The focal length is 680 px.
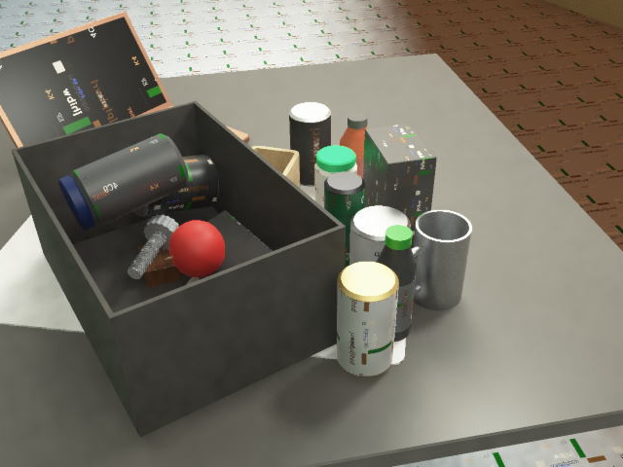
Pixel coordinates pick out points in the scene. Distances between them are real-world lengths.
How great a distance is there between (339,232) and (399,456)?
0.242m

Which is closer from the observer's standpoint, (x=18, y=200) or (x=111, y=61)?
(x=18, y=200)

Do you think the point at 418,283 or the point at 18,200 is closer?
the point at 418,283

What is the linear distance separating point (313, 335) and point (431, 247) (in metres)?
0.176

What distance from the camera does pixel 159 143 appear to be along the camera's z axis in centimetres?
81.3

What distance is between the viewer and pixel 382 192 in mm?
885

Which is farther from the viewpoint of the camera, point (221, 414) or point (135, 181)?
point (135, 181)

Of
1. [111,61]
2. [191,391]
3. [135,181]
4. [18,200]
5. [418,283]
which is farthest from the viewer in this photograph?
[111,61]

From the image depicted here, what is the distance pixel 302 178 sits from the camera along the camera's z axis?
3.615ft

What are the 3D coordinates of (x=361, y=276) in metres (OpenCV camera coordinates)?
(0.054, 0.047, 0.731)

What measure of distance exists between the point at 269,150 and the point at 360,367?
0.433 meters

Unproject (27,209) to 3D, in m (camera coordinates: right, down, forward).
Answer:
(-0.449, -0.038, 1.071)

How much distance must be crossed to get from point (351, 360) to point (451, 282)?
172mm

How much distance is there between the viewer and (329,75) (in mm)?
1488

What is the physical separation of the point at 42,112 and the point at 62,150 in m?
0.303

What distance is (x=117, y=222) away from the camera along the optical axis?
39.69 inches

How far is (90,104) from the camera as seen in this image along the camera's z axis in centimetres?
122.3

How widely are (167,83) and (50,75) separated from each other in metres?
0.325

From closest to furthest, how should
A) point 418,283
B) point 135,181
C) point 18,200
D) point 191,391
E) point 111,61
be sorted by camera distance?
1. point 191,391
2. point 135,181
3. point 418,283
4. point 18,200
5. point 111,61

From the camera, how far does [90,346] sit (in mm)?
824

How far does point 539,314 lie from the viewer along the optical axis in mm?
860

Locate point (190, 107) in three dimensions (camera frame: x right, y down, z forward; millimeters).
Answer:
(-175, -182, 980)

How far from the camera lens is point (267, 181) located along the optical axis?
2.784 ft
